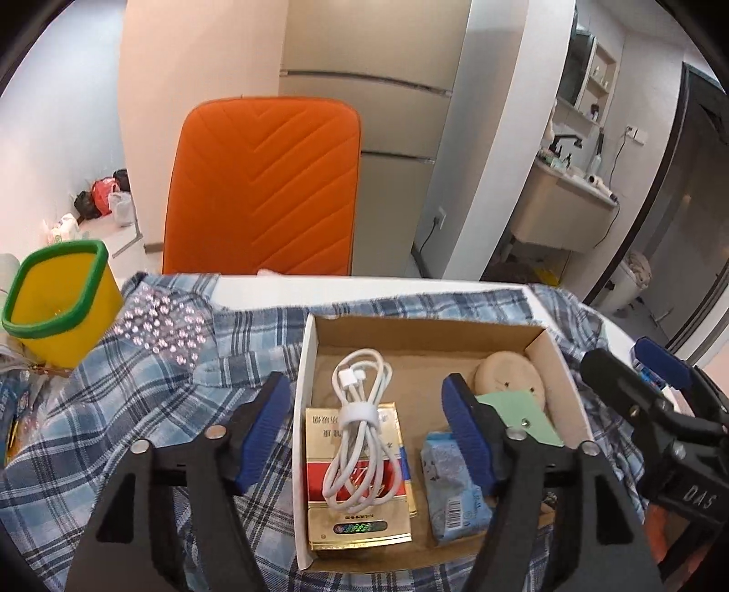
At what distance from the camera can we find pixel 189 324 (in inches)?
8.66

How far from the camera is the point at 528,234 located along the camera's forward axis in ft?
3.874

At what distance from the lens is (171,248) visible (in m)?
0.456

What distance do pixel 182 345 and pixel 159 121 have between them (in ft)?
4.515

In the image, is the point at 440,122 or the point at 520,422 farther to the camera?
the point at 440,122

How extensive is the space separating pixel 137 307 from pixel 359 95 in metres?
0.756

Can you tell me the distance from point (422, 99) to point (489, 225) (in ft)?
2.169

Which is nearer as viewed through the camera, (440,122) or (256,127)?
(256,127)

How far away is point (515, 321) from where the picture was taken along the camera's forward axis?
31.3 centimetres

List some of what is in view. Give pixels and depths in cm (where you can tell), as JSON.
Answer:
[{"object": "cardboard box", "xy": [554, 364], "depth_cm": 22.8}, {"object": "orange chair", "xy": [264, 186], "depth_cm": 41.4}, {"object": "coiled white cable", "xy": [360, 424]}, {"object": "yellow cup", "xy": [59, 309]}, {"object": "blue plaid shirt", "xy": [150, 400], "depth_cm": 14.8}]

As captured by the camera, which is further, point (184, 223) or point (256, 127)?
point (184, 223)

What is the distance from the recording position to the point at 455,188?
114.3cm

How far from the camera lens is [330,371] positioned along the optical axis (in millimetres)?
220

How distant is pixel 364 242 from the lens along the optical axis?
3.329 ft

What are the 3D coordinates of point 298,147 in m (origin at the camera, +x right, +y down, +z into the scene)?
(-0.100, -0.242, 0.377)

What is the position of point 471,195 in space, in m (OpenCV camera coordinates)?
(0.444, -0.447, 1.030)

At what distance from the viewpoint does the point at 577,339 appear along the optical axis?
0.981 feet

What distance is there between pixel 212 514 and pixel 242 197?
0.478 meters
